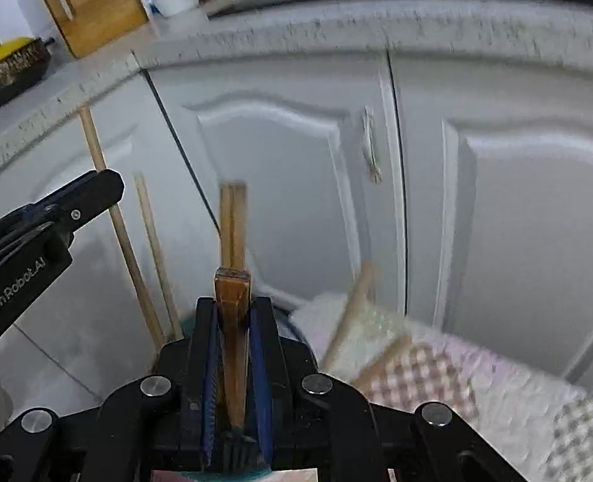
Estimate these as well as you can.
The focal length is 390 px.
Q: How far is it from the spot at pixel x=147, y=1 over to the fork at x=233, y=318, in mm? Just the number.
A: 934
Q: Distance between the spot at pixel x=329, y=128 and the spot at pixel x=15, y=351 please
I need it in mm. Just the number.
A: 635
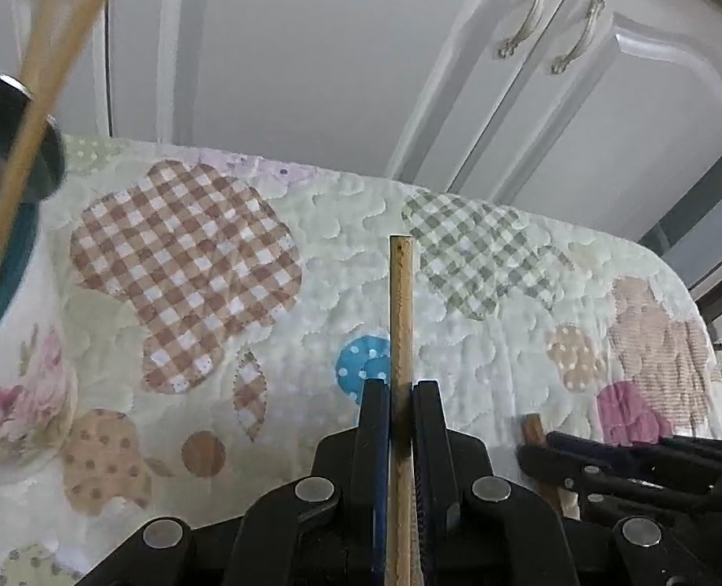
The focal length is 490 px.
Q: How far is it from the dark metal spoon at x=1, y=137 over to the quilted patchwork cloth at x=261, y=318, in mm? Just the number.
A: 174
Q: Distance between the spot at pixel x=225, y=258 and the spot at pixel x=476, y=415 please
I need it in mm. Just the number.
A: 160
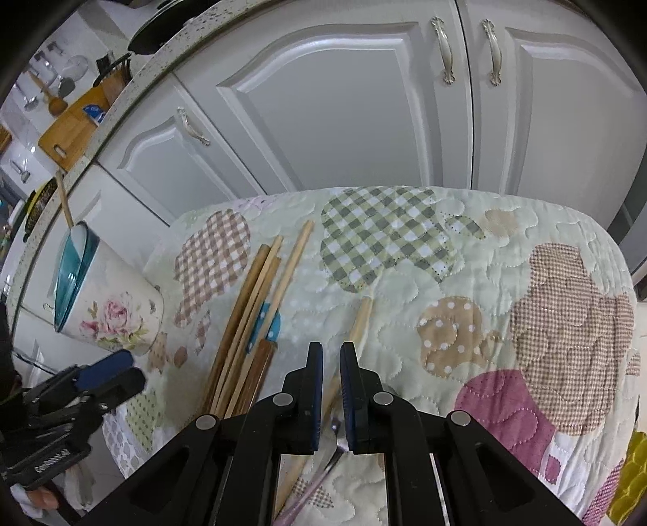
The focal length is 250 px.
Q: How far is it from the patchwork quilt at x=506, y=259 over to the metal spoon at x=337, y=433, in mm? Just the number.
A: 156
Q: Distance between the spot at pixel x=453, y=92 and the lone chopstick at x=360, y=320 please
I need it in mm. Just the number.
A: 352
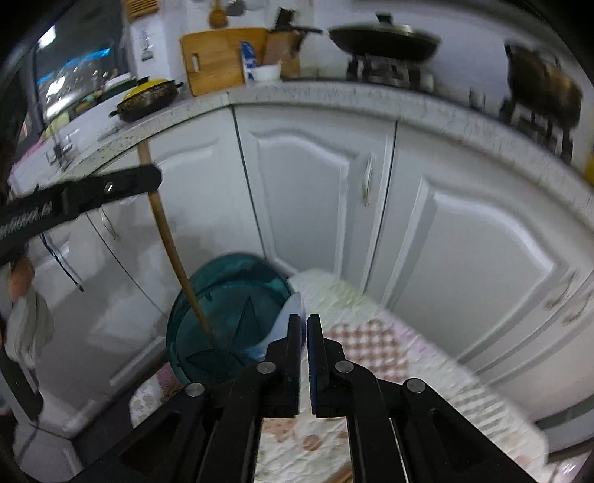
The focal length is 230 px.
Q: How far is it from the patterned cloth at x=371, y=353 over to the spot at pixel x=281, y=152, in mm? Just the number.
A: 476
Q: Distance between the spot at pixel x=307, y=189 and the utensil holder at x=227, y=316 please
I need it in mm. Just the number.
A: 409
